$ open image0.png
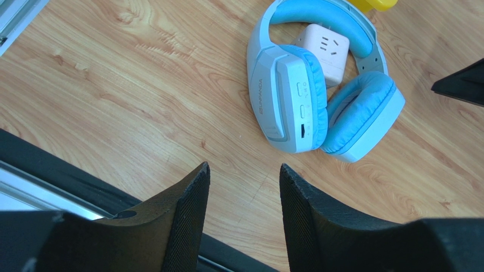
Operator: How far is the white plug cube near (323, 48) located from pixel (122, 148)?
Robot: Looks like 252 millimeters.
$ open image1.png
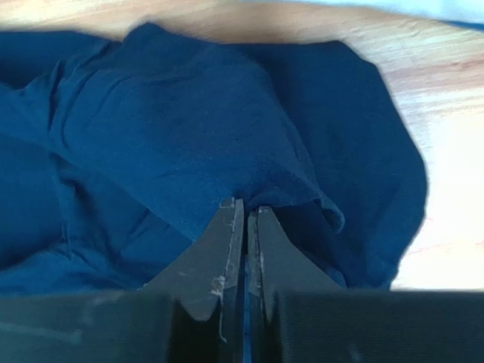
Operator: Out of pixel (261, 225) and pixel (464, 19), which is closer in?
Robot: Pixel (261, 225) is nearer.
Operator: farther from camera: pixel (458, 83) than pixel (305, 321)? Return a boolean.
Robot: True
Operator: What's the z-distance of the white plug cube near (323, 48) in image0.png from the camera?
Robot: It's roughly 278 millimeters from the lens.
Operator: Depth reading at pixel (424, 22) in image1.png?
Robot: About 266 millimeters from the camera.
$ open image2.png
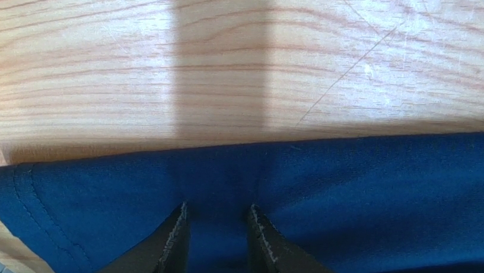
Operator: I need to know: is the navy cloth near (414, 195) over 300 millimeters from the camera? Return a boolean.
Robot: False
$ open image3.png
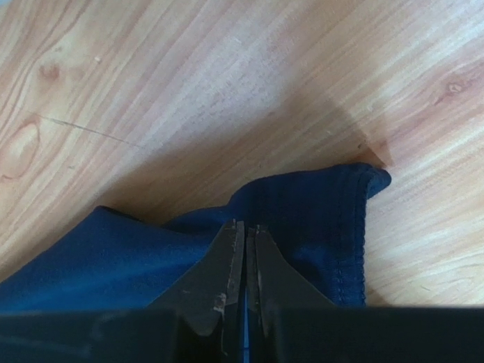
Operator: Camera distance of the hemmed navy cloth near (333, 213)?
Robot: It's 171 millimeters away.
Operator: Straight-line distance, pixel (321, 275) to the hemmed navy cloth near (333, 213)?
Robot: 24 millimeters
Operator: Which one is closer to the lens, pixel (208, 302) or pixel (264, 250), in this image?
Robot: Closer: pixel (208, 302)
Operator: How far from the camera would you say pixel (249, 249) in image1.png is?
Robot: The camera is 108 millimeters from pixel (249, 249) in image1.png.
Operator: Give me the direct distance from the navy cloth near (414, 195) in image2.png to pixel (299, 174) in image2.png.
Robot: ~43 millimeters
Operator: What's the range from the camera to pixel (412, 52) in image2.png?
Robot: That's 115 millimeters.
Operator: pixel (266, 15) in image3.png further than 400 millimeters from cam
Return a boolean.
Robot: False
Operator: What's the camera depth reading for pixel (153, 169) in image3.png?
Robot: It's 209 millimeters away.
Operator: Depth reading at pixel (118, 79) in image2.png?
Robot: It's about 124 millimeters away.
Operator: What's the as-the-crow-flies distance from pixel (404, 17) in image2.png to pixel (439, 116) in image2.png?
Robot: Somewhere around 35 millimeters.
